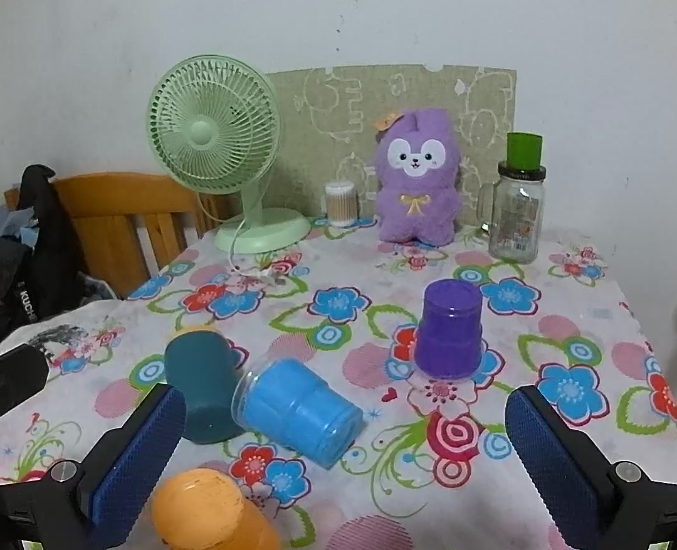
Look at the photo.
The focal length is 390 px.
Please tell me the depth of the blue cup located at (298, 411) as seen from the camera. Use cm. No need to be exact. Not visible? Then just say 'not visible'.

26

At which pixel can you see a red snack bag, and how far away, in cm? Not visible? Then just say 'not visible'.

not visible

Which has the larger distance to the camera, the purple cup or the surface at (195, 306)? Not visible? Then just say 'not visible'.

surface at (195, 306)

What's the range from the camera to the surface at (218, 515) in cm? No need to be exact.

16

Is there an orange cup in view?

yes

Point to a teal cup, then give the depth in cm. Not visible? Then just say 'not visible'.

(204, 389), 29cm

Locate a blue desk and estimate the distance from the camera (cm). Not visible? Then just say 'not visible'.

not visible

